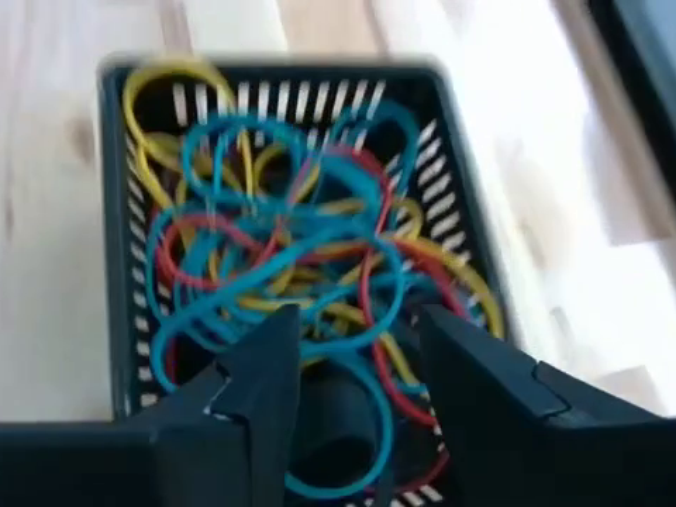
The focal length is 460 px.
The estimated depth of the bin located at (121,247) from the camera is 0.119 meters.
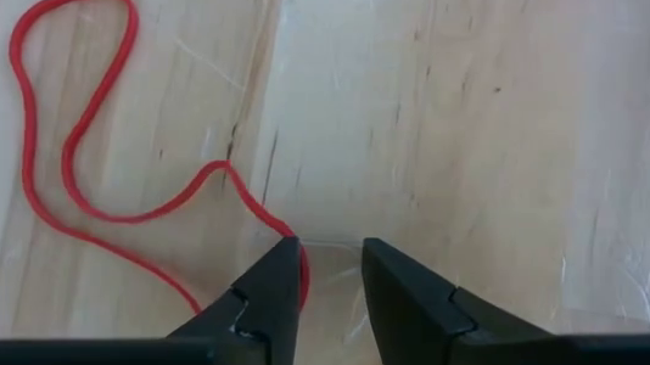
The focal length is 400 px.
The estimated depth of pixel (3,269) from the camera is 0.108 meters.
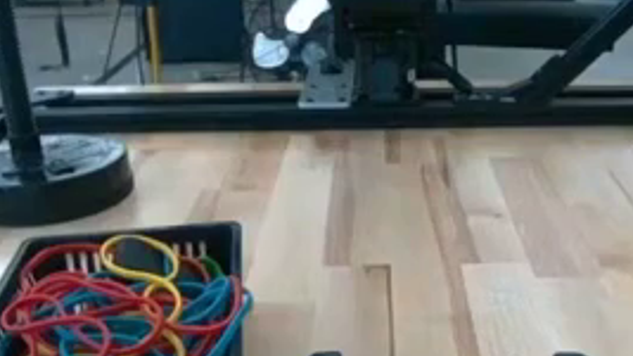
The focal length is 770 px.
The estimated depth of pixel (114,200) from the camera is 0.452 meters.
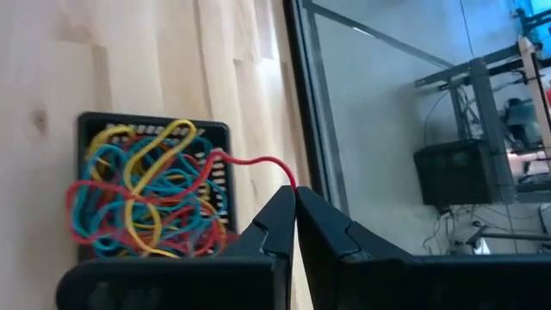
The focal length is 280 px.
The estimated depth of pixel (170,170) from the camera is 0.218 meters.
